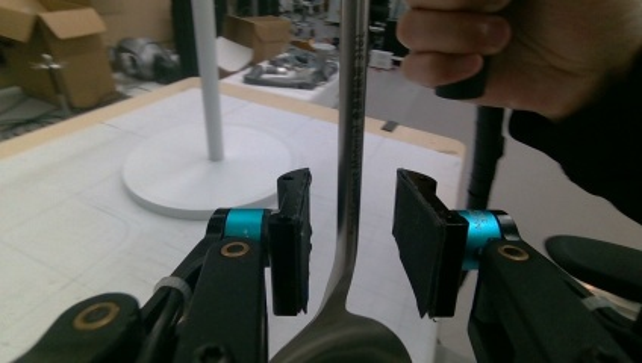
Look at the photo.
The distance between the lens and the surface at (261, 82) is 2.00 meters.
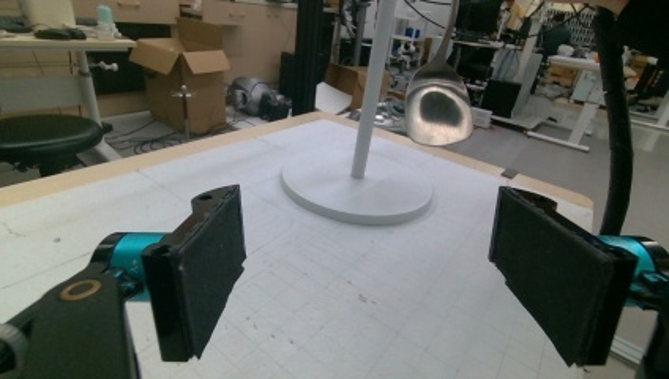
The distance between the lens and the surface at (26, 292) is 0.26 meters.
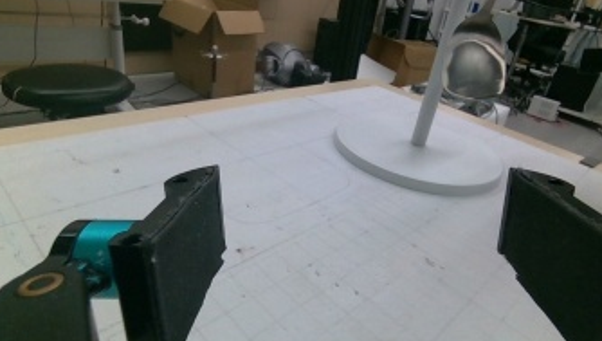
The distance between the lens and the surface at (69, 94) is 1.08 meters.
